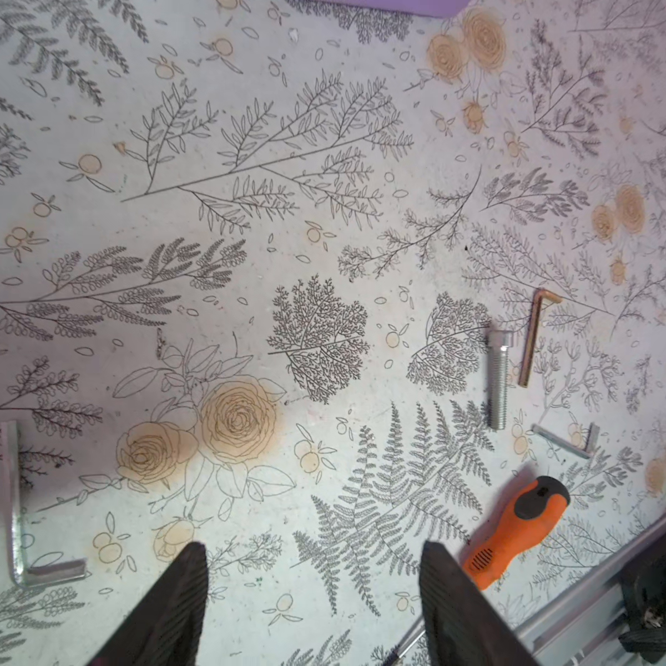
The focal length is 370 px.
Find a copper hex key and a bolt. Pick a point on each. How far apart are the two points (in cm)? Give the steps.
Copper hex key: pixel (544, 294), depth ≈ 26.7 cm
Bolt: pixel (499, 338), depth ≈ 23.8 cm
Offset in the image plane ≈ 5.5 cm
Depth offset = 26.7 − 23.8 = 2.9 cm
Straight-line distance = √(offset in the image plane² + depth offset²) = √(5.5² + 2.9²) = 6.2 cm
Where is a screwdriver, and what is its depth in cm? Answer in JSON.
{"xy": [533, 511], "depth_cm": 23.2}
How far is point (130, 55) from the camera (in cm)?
17.3
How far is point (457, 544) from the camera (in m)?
0.235
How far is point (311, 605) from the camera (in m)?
0.197
